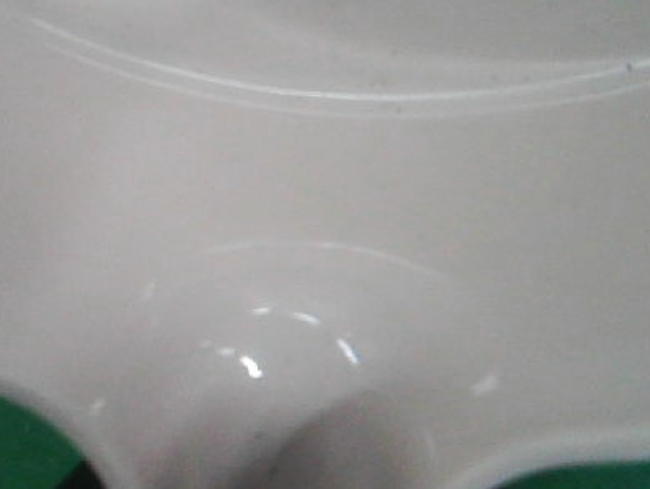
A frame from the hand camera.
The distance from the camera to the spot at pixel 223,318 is 107 mm.
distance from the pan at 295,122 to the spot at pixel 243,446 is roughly 45 mm
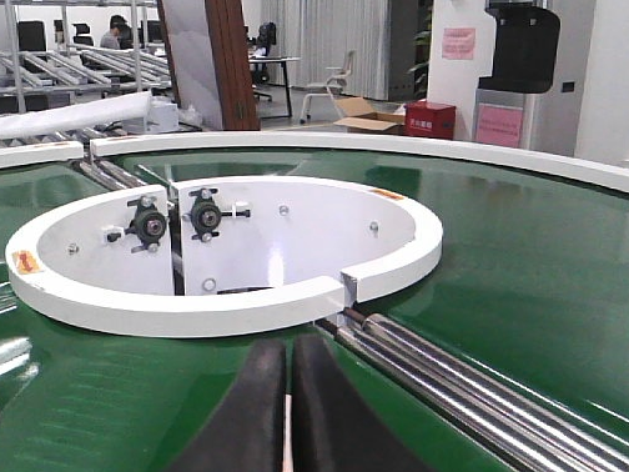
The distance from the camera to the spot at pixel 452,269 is 896 mm.
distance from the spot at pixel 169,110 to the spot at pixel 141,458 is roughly 1767 mm
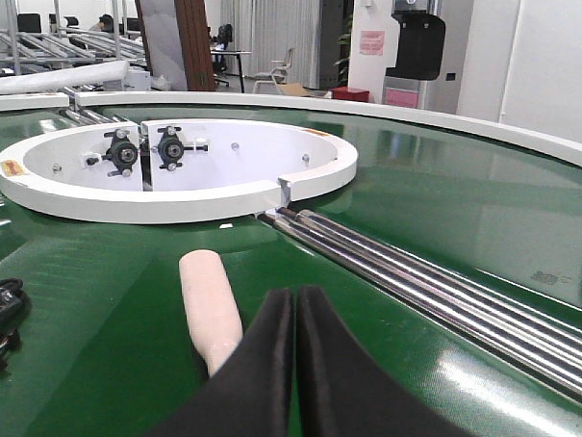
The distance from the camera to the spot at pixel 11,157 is 779 mm.
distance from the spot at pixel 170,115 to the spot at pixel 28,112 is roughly 398 mm
